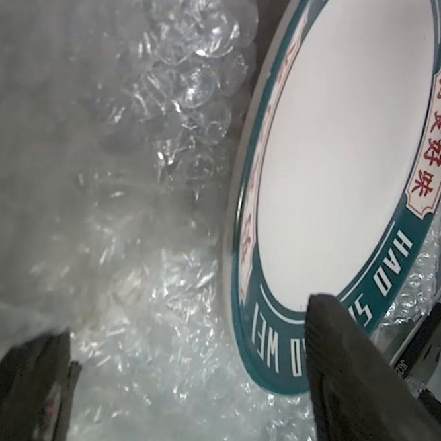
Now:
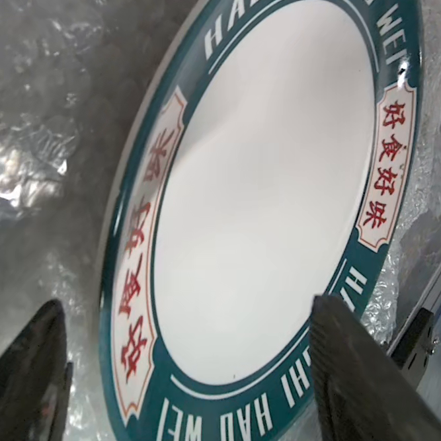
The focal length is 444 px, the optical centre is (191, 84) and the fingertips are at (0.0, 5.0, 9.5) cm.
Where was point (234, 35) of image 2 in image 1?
out of view
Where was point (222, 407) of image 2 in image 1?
[292, 331]
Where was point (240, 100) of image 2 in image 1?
[335, 36]
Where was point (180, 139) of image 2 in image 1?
[295, 56]
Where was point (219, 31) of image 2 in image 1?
out of view
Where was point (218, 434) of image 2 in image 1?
[289, 354]
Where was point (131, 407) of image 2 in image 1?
[241, 292]
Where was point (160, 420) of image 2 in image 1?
[253, 320]
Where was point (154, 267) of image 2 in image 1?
[262, 173]
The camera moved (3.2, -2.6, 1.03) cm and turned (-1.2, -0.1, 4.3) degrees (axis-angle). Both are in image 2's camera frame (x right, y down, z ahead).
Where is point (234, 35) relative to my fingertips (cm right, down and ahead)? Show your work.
Same point in image 1: out of view, so can't triangulate
Estimated depth ≈ 11.3 cm
Right of the camera = (x - centre x) * depth / focal length = (234 - 191) * 11.3 / 444 = 1.1 cm
Down from the camera = (y - centre y) * depth / focal length = (35 - 84) * 11.3 / 444 = -1.2 cm
From the fingertips = (right, down, depth) - fingertips = (1.1, -1.2, 11.3) - (0.0, 5.0, 9.5) = (1.1, -6.2, 1.8) cm
Between the fingers? no
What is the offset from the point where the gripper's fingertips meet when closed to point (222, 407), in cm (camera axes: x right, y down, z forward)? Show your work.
Same point in image 1: (292, 331)
Lens distortion: small
Without the rotation = (292, 331) rotated by (1.2, 0.1, -4.3) degrees = (309, 311)
Shift in y = 311 - 407 = -96 px
Pixels from centre = 311 - 84 = 227 px
Depth = (focal length * move down - pixels from centre * move ahead) / shift = (444 * (-2.6) - 227 * 1.03) / (-96) = (-1154.4 - 233.81) / (-96) = -1388.21 / (-96) = 14.5 cm
Right of the camera ≈ 1.0 cm
Down from the camera ≈ 9.9 cm
From the fingertips = (right, down, depth) - fingertips = (1.0, 9.9, 14.5) - (0.0, 5.0, 9.5) = (1.0, 4.9, 5.0) cm
Between the fingers? no
